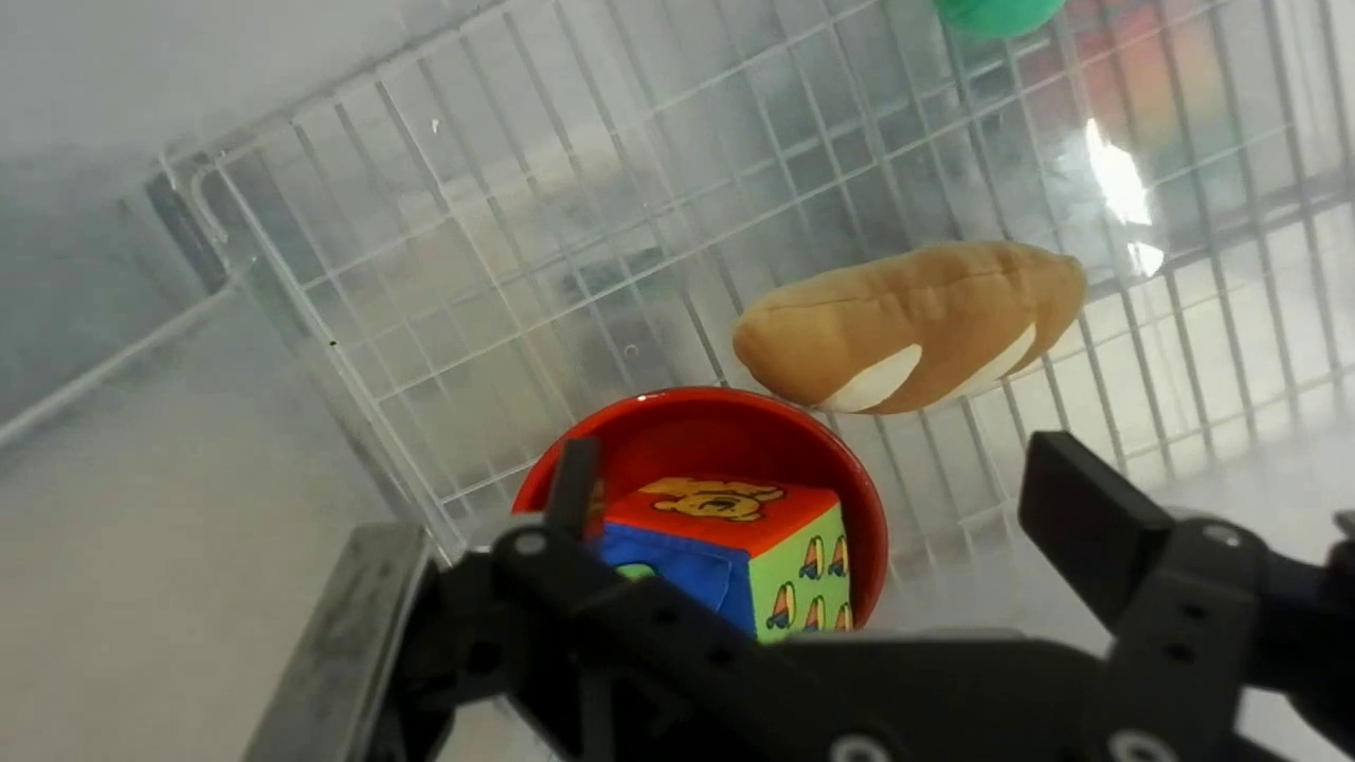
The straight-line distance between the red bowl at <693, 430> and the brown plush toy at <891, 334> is 9.4 centimeters.
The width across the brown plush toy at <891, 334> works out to 6.5 centimeters.
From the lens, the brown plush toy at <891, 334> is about 32.7 centimeters away.
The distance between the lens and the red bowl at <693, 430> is 34.3 centimeters.
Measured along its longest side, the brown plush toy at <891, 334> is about 14.5 centimeters.
